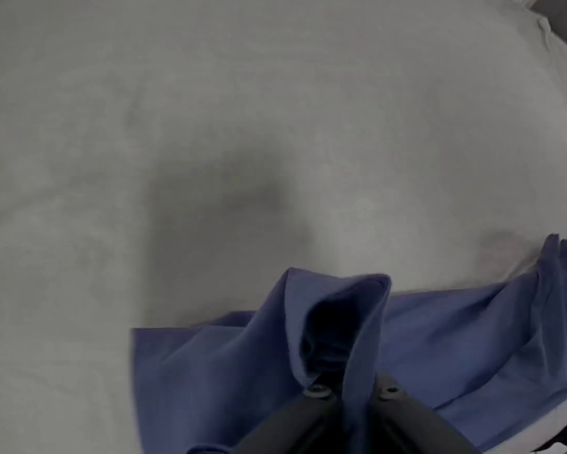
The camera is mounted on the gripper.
### What's the range from the camera to point (278, 56)?
27.9 centimetres

### How far away from the viewer does point (229, 106) sit?
24.7 centimetres

### Tell me if point (157, 153) is beyond 40 centimetres from the camera. Return a boolean.
False

### How far into the scene is point (386, 204), counting from the camera?
22.6 centimetres

